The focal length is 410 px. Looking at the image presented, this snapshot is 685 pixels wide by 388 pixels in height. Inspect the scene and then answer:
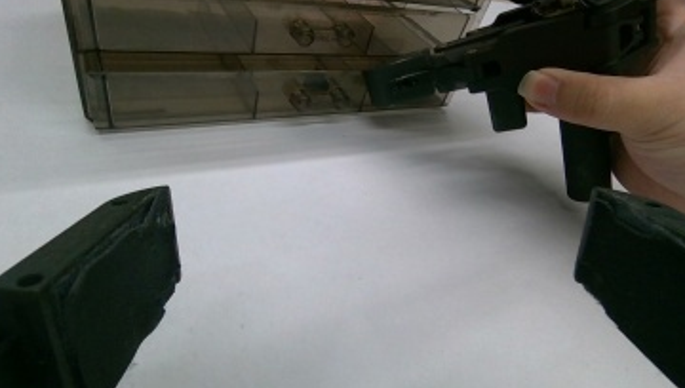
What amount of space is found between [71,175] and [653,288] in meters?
0.20

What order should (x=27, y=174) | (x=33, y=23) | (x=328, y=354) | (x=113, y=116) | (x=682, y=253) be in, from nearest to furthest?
(x=682, y=253) → (x=328, y=354) → (x=27, y=174) → (x=113, y=116) → (x=33, y=23)

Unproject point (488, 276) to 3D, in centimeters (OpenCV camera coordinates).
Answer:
(7.0, 4.0, 19.6)

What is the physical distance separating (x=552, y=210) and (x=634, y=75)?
0.299 feet

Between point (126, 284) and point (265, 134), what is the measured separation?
0.16 m

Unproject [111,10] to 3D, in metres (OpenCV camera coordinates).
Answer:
(-0.098, -0.078, 0.175)

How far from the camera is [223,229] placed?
0.17 metres

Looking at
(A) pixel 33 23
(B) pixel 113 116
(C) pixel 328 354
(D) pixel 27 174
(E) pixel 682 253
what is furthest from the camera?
(A) pixel 33 23

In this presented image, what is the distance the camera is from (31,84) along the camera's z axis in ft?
0.68

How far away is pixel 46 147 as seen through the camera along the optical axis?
0.18 meters

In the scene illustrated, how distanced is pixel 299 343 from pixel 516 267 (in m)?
0.12

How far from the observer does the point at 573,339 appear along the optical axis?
0.598ft

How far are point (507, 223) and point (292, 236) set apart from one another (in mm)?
124

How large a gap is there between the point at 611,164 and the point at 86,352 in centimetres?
25.7

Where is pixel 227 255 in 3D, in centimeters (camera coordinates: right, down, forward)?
(-4.6, 2.5, 16.5)

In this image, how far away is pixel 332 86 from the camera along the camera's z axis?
254mm

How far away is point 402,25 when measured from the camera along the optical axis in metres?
0.25

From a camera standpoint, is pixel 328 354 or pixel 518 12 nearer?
pixel 328 354

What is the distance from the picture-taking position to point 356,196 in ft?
0.69

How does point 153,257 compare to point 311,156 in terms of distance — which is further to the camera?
point 311,156

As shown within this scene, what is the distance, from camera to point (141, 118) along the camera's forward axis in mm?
210

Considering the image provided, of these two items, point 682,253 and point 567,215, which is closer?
point 682,253

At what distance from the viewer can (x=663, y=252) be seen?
7.2 centimetres
